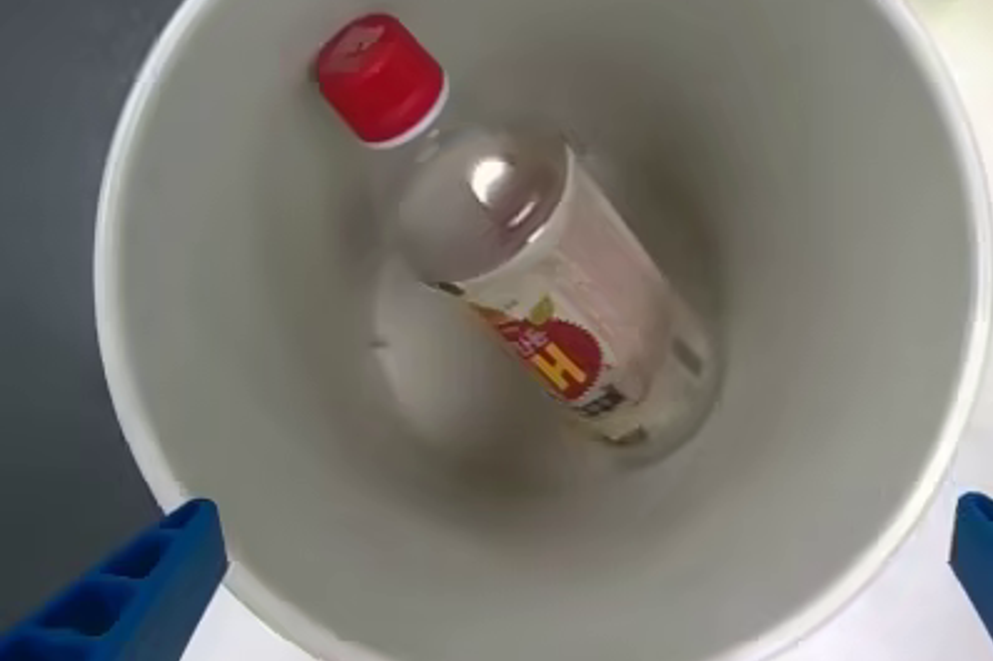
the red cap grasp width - 3 cm
